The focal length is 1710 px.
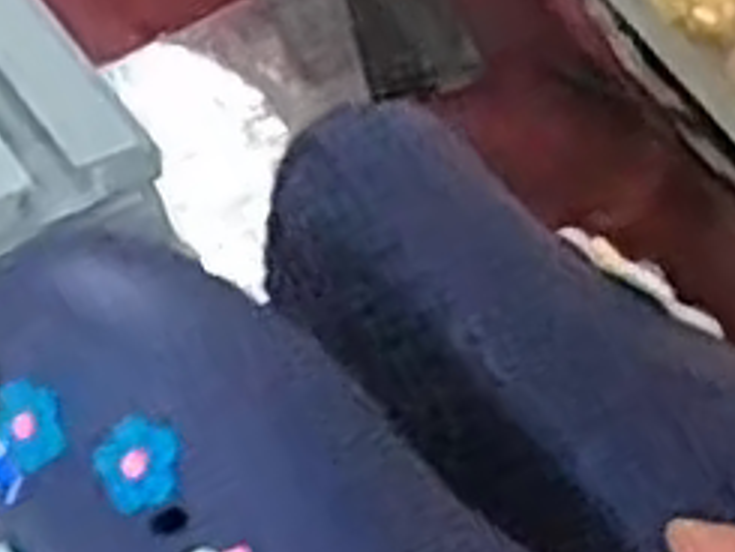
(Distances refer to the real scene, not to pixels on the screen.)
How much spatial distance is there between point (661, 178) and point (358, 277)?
0.703 feet

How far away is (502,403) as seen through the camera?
0.485 m

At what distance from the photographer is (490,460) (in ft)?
1.604

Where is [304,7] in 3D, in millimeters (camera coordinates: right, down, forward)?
(-24, -104, 684)

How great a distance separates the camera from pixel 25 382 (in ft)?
1.588

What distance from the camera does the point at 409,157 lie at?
51.6 cm

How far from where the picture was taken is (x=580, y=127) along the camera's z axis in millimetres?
719

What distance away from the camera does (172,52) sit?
698mm

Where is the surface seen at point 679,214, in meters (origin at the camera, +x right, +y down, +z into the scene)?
(0.124, -0.024, 0.678)

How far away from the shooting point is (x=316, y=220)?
53.5 cm

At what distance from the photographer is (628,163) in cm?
70.2

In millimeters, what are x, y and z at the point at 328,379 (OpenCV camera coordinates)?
(-10, 28, 464)

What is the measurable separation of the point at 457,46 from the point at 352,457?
0.344 metres

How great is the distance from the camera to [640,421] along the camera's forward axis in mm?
485

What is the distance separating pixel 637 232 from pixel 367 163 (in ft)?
0.645
